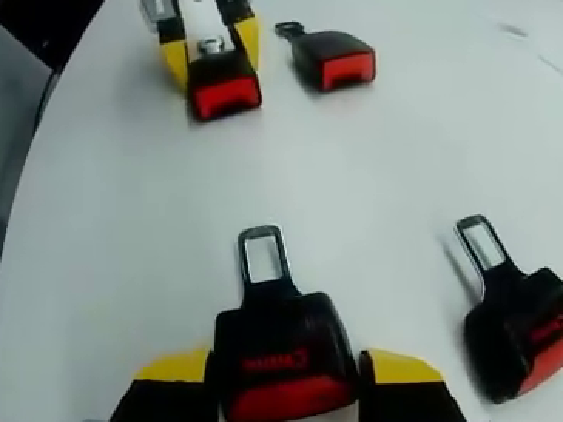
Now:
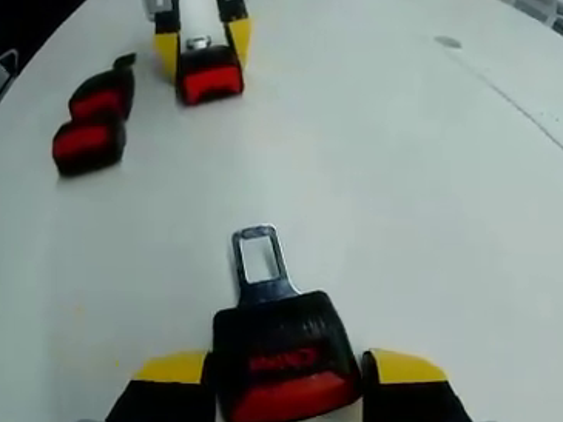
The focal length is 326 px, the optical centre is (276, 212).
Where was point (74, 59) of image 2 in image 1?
[132, 48]
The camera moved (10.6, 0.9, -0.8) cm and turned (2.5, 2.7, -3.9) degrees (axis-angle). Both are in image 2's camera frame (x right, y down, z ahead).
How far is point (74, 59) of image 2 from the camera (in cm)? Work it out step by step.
Match in image 1: (132, 48)
Lens distortion: too large to triangulate
Depth: about 39.0 cm
